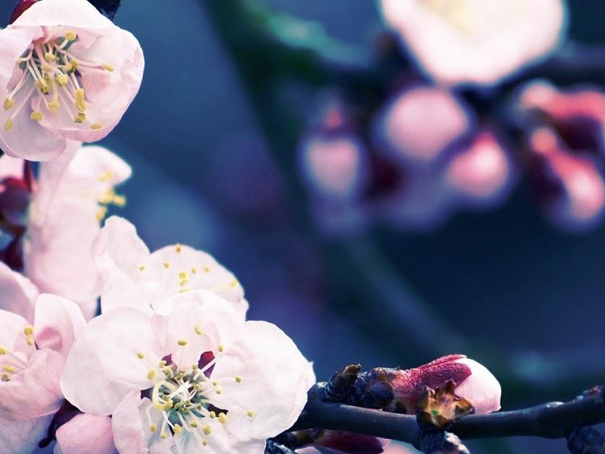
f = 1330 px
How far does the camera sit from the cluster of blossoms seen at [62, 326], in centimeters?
14.1 cm
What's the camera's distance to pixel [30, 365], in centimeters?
13.8 cm
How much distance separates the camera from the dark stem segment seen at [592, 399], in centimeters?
13.3 cm
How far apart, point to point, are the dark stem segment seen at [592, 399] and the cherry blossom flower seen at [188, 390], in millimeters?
43 mm
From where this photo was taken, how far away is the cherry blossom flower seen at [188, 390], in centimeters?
14.3 cm
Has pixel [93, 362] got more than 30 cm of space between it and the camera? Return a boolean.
false
